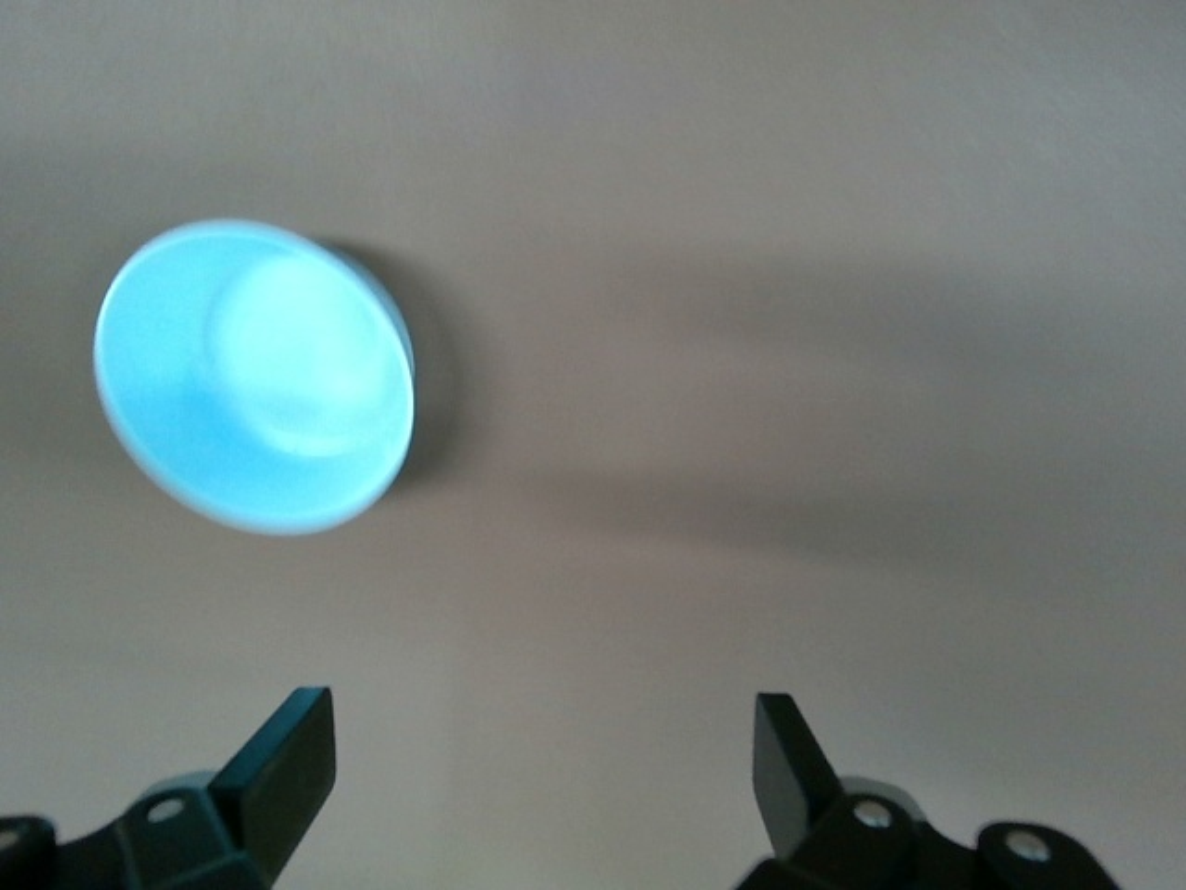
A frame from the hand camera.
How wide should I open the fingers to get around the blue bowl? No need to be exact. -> 0.12 m.
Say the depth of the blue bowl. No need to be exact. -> 0.31 m.
